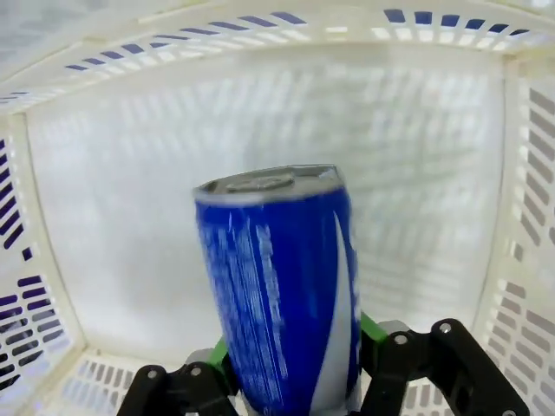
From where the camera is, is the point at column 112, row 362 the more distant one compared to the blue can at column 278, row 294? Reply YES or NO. YES
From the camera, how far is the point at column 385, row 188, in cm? 17 cm
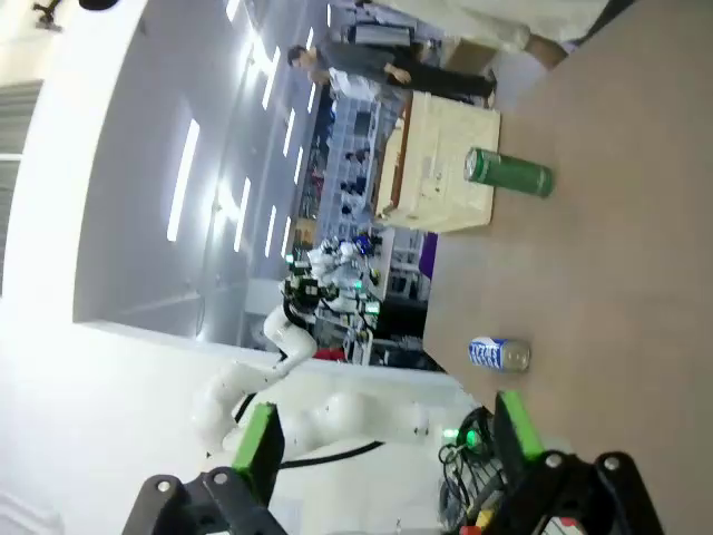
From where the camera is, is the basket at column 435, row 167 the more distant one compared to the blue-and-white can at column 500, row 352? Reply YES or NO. YES
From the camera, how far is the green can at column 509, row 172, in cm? 53 cm
